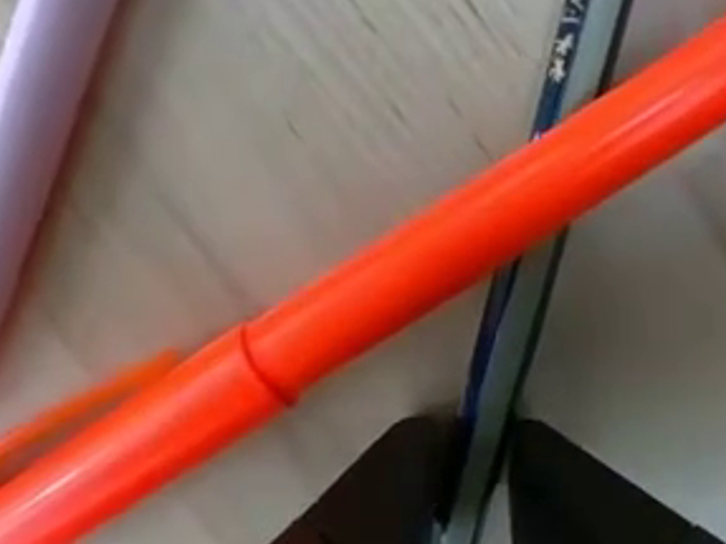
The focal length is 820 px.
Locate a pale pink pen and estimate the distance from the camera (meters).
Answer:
(34, 110), 0.097 meters

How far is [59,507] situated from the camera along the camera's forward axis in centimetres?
9.6

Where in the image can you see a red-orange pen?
(400, 274)

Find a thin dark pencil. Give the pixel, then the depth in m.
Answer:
[590, 8], 0.093 m

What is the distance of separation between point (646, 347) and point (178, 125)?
0.212 ft

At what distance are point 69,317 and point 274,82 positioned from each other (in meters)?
0.039

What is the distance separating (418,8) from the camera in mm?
96

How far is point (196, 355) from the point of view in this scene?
9.8cm

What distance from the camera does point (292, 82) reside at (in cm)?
9.9

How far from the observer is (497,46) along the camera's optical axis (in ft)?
0.317

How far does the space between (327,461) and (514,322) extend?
31 millimetres

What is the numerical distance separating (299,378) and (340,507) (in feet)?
0.063

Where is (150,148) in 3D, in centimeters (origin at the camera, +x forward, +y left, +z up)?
(10.1, 2.5, 1.5)

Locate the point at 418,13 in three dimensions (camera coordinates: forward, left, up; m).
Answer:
(0.096, -0.007, 0.030)

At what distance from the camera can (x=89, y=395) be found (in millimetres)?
106

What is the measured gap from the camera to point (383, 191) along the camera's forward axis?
101 mm

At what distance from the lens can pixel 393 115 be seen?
99 millimetres
